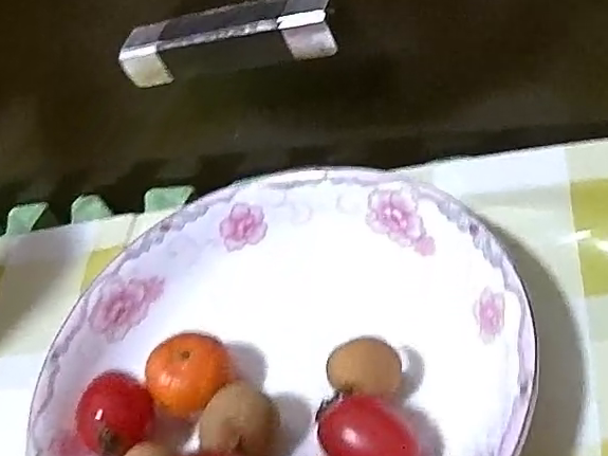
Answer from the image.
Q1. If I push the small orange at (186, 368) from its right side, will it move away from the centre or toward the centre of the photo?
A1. away from the centre

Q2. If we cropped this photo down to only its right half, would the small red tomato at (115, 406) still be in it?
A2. no

